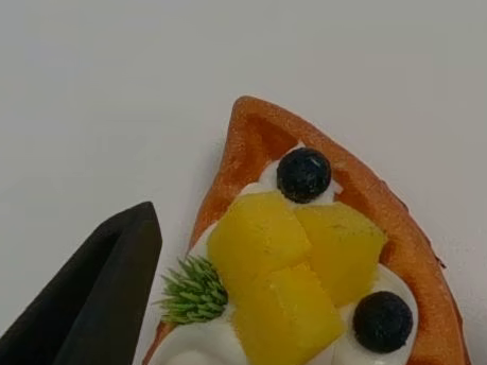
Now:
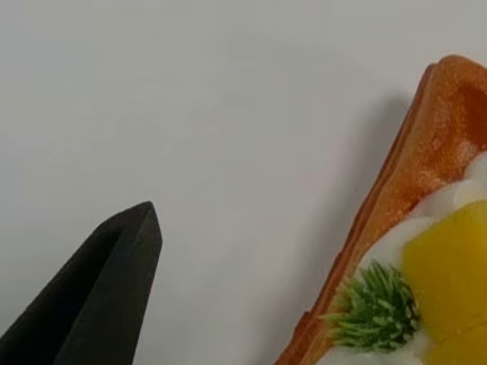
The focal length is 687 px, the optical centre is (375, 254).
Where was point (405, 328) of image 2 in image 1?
[212, 300]
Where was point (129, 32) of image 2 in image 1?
[11, 124]
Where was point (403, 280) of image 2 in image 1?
[208, 265]
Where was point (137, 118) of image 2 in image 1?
[23, 190]
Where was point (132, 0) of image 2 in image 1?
[10, 99]
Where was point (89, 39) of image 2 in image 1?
out of view
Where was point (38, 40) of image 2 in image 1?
out of view
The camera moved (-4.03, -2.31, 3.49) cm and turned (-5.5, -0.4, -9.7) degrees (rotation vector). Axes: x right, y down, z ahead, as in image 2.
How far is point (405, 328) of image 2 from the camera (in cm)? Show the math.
In image 1: (212, 300)
Lens distortion: small
Corrected for the turn = (212, 300) rotated by (5.5, 0.4, 9.7) degrees = (217, 207)
Shift in x = 217 - 405 = -188 px
Pixels from centre = 217 - 375 = -158 px
Depth = (focal length * move right - pixels from centre * move ahead) / shift = (687 * (-4.03) - (-158) * 3.49) / (-188) = (-2768.61 - (-551.42)) / (-188) = -2217.19 / (-188) = 11.8 cm
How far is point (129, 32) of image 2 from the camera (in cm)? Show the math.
In image 1: (11, 124)
Lens distortion: small
Corrected for the turn = (11, 124) rotated by (5.5, 0.4, 9.7) degrees = (41, -6)
Shift in x = 41 - 129 = -88 px
Pixels from centre = 41 - 375 = -334 px
Depth = (focal length * move right - pixels from centre * move ahead) / shift = (687 * (-4.03) - (-334) * 3.49) / (-88) = (-2768.61 - (-1165.66)) / (-88) = -1602.95 / (-88) = 18.2 cm
